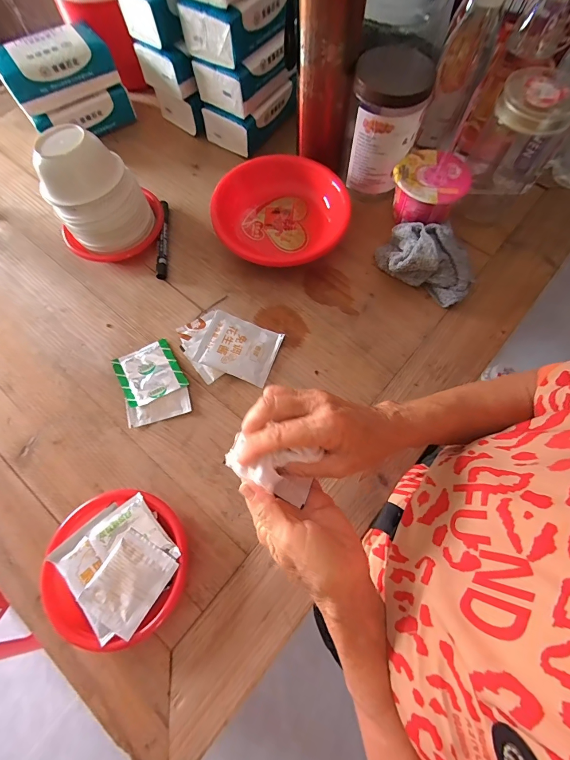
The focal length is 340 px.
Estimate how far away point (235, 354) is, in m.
0.439
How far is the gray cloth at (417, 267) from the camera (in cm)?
47.0
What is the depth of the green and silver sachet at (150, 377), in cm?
43.9
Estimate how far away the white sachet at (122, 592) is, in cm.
34.4
